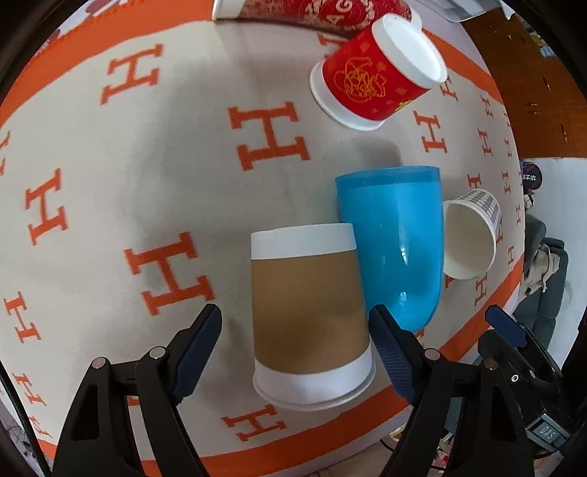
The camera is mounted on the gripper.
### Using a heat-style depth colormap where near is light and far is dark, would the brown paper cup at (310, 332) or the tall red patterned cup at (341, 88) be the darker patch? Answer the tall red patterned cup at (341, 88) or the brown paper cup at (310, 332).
the tall red patterned cup

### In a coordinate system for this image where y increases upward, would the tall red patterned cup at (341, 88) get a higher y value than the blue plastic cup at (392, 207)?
yes

